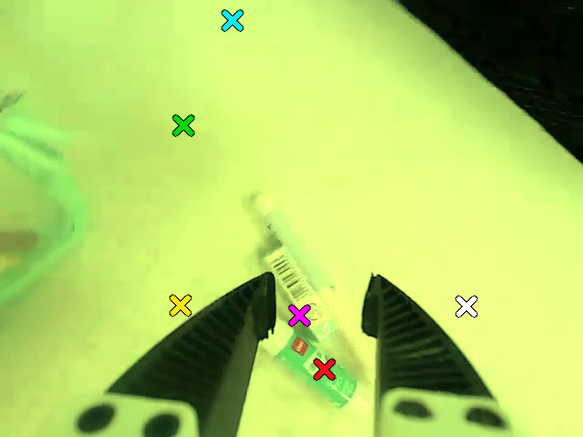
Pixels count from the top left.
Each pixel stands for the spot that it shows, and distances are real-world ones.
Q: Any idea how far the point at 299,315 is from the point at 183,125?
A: 6.0 inches
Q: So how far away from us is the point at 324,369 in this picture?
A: 9.9 inches
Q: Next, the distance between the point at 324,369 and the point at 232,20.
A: 10.3 inches
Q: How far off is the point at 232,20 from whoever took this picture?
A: 12.5 inches
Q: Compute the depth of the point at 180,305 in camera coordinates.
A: 9.9 inches
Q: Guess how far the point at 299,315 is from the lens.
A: 10.6 inches
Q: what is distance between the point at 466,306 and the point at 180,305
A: 8.0 inches
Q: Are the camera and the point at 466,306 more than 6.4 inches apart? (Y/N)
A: Y
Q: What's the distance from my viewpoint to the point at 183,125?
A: 11.2 inches
